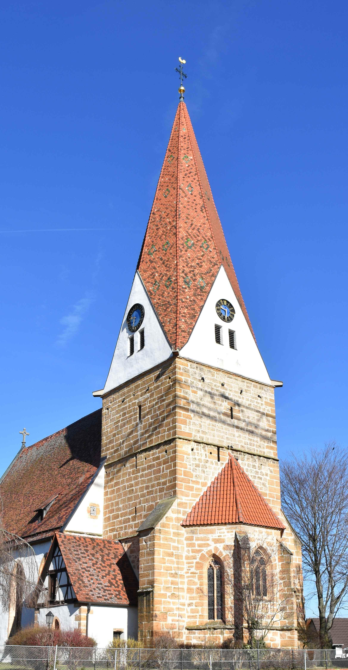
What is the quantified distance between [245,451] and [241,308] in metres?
5.48

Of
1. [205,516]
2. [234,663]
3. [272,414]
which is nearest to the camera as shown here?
[234,663]

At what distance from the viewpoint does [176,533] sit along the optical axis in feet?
66.2

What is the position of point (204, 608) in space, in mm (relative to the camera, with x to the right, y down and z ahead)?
(859, 7628, 19594)

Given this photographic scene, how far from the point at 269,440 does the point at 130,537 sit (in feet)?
18.9

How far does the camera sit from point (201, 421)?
72.4 ft

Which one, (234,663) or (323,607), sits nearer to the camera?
(234,663)

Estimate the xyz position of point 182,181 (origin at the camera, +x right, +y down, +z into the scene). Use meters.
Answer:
(0.35, -5.98, 27.42)

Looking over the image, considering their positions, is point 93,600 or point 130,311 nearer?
point 93,600

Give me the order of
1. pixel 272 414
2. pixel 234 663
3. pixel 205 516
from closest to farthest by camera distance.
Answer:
pixel 234 663 < pixel 205 516 < pixel 272 414

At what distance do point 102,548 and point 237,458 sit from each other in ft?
16.8

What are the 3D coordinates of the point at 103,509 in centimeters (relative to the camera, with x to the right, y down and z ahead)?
(-241, 599, 2411)

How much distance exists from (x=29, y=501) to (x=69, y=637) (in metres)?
11.1

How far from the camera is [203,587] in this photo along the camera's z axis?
19719 mm

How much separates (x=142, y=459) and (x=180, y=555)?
3648 mm

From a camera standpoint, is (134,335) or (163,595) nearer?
(163,595)

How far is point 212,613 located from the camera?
1959 cm

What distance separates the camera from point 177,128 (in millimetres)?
29562

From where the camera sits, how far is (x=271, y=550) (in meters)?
20.5

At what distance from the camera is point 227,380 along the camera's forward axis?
23.6 m

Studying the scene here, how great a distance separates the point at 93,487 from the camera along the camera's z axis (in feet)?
79.6

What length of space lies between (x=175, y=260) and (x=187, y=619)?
11.8 m

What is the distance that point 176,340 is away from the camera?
2255 cm
